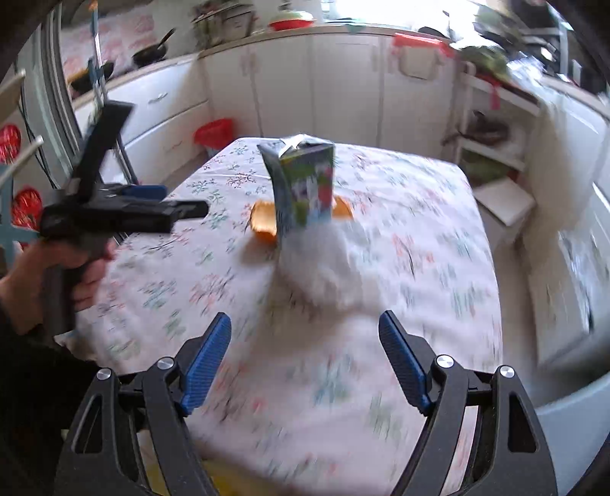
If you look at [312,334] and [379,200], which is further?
[379,200]

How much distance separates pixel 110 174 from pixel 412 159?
4.118 feet

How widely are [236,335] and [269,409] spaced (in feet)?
0.232

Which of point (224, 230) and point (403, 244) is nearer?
point (403, 244)

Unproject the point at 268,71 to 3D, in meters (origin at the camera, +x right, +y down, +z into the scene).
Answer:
(-0.203, -1.039, 1.010)

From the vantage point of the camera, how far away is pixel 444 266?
0.219 meters

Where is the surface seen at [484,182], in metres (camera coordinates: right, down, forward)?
(0.800, -0.325, 0.784)

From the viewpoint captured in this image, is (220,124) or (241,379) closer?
(241,379)

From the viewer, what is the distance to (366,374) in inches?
6.21

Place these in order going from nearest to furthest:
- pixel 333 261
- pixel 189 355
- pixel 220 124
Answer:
pixel 189 355, pixel 333 261, pixel 220 124

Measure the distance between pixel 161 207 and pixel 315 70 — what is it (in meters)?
1.231

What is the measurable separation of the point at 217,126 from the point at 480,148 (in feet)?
4.717

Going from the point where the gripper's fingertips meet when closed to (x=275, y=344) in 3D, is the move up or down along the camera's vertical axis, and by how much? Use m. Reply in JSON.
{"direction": "down", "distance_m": 0.036}

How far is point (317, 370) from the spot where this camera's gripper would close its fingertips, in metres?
0.063

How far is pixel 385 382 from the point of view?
0.496 ft

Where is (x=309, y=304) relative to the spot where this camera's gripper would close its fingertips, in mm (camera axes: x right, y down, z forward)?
(2, 7, 77)

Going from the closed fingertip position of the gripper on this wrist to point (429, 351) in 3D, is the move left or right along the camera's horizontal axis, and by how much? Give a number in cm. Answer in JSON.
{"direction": "right", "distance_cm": 4.9}

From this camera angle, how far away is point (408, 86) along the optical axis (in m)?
0.825

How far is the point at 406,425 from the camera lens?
125 mm

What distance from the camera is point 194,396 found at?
0.211 feet

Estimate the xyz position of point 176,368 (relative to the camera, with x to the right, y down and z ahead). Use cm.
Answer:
(-4.6, 4.1, 6.9)

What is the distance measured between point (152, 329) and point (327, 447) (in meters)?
0.192

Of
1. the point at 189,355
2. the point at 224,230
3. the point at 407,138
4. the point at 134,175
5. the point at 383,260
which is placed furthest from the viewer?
the point at 407,138

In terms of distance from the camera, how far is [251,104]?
1209mm

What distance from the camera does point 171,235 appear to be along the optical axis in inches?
11.35

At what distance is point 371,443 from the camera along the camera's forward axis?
0.393ft

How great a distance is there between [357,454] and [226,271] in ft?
0.685
